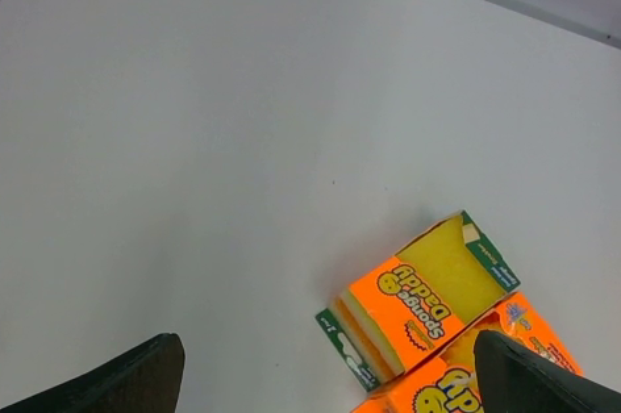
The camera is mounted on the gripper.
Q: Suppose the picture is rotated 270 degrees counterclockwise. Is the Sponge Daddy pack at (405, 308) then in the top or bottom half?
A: Bottom.
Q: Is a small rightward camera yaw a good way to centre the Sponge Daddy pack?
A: Yes.
